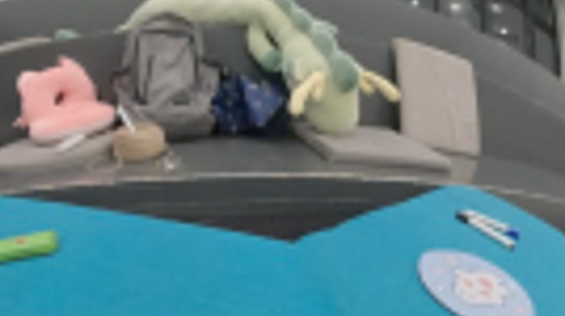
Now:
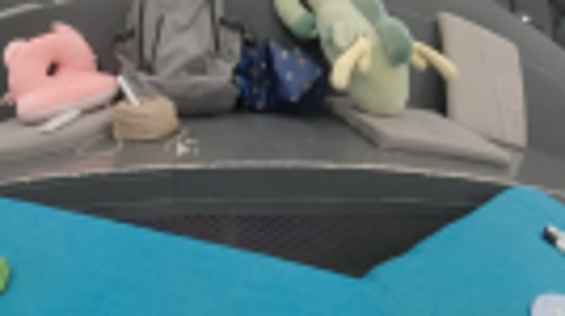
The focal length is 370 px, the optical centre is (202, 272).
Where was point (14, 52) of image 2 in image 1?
[27, 82]
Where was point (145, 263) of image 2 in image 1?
[150, 234]
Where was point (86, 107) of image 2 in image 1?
[90, 132]
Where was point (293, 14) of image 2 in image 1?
[261, 51]
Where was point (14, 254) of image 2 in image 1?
[60, 231]
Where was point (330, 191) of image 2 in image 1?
[285, 195]
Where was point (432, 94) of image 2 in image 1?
[387, 113]
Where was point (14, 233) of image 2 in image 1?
[52, 221]
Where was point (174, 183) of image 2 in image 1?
[165, 190]
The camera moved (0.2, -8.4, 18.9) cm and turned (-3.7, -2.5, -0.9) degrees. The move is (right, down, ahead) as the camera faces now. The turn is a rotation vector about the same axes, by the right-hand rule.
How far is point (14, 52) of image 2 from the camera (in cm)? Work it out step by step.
Match in image 1: (27, 82)
Lens distortion: too large to triangulate
Depth by eye ≈ 78.8 cm
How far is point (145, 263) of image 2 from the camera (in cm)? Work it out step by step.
Match in image 1: (150, 234)
Lens distortion: small
Without the rotation = (150, 234) rotated by (3.7, 2.5, 0.9) degrees = (167, 209)
Disparity in y = 209 - 263 = -54 px
Pixels from centre = 209 - 272 = -63 px
Depth = (focal length · move down - pixels from centre · move ahead) / disparity = (370 · (-8.4) - (-63) · 18.9) / (-54) = (-3108 - (-1190.7)) / (-54) = -1917.3 / (-54) = 35.5 cm
